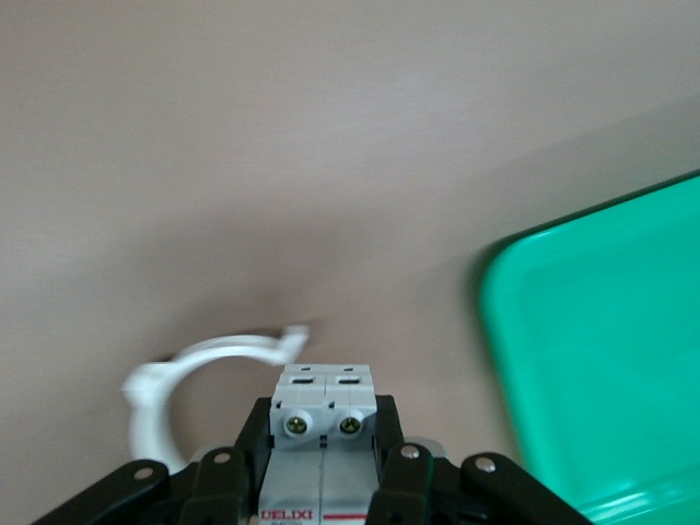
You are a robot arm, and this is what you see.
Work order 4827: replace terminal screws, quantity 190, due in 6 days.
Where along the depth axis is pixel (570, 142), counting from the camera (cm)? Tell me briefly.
25.8 cm.

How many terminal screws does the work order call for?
The work order calls for 190 terminal screws.

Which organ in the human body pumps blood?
The heart

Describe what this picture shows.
A black gripper holds a light-grey circuit breaker above a plain pale surface, with a curved white part behind it and a green tray to the right.

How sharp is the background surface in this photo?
Blurry and out of focus

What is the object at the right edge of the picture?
A green plastic tray

